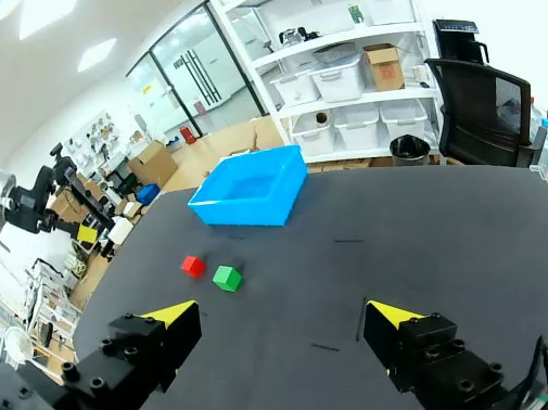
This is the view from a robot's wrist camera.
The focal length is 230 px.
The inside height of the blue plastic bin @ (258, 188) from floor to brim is 7.0 cm.
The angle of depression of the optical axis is 35°.
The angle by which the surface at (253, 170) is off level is 83°.
